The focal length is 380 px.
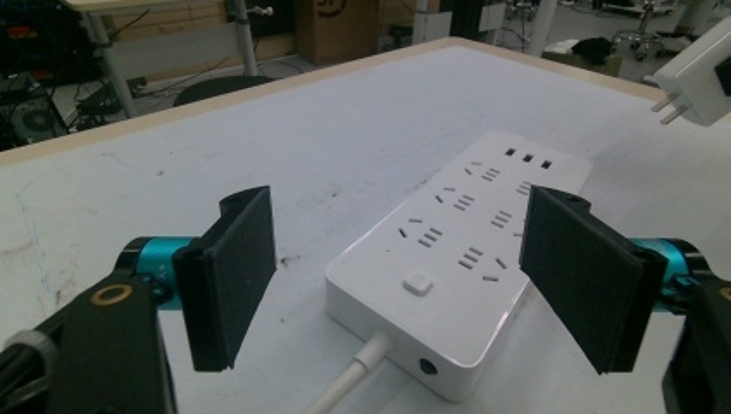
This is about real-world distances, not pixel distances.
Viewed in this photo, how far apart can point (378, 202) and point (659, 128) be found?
1.110 feet

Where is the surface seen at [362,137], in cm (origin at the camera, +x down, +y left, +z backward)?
(-6.9, 0.3, -37.0)

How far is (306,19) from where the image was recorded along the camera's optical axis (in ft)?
8.398

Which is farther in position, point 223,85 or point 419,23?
point 419,23

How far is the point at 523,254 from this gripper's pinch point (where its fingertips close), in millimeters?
41

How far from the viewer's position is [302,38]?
2.689 meters

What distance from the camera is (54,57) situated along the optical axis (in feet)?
6.912

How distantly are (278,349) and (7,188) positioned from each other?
27.2 cm

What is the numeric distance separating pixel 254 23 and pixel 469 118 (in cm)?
258.5

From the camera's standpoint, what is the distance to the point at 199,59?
175.4 centimetres

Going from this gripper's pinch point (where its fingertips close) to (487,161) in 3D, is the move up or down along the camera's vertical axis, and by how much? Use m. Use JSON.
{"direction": "up", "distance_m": 0.042}

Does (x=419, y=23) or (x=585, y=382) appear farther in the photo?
(x=419, y=23)

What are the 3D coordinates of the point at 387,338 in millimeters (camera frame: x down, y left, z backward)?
(62, -10, -175)

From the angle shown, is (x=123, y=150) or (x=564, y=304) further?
(x=123, y=150)

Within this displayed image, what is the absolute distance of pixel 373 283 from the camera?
0.608 feet

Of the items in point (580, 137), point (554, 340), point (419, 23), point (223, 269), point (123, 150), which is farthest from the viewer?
point (419, 23)

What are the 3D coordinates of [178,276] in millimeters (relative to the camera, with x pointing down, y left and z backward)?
(13, 35, -70)

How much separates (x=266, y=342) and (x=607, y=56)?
2941 millimetres

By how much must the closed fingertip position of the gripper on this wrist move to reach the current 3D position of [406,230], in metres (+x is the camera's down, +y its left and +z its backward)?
(0.006, -0.014, -0.104)

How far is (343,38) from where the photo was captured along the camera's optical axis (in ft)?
8.828

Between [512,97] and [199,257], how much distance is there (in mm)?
465

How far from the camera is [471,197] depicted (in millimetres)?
245

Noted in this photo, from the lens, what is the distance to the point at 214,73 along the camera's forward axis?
2.248 metres

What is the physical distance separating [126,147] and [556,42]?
10.456 feet

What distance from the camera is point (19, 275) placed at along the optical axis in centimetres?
22.4

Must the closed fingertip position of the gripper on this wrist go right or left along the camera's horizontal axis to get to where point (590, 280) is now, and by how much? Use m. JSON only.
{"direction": "right", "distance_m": 0.039}

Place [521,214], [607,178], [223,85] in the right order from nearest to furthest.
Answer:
1. [521,214]
2. [607,178]
3. [223,85]
